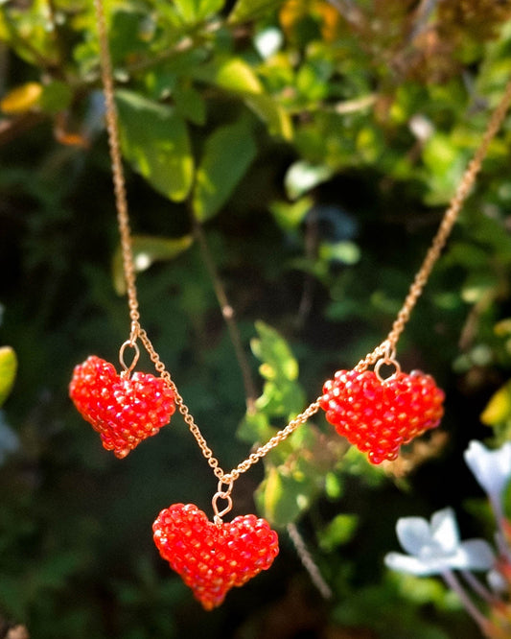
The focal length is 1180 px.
What depth does the camera see the green leaf near column 156, row 144 at? Use millimeters. Number only.
Answer: 227
Please tell me whether the spot at column 356, row 215 or the white flower near column 437, row 547 is farther from the camera.
Answer: spot at column 356, row 215
Which has more distance from the camera: the spot at column 20, row 260 or the plant stem near column 226, row 316?
Answer: spot at column 20, row 260
From this vantage point, how far off is the spot at column 129, row 505? Use millimeters. Number only.
Answer: 266
how far is it the plant stem near column 226, row 316 to the green leaf near column 156, row 144
Use millimeters. Number only.
Answer: 36
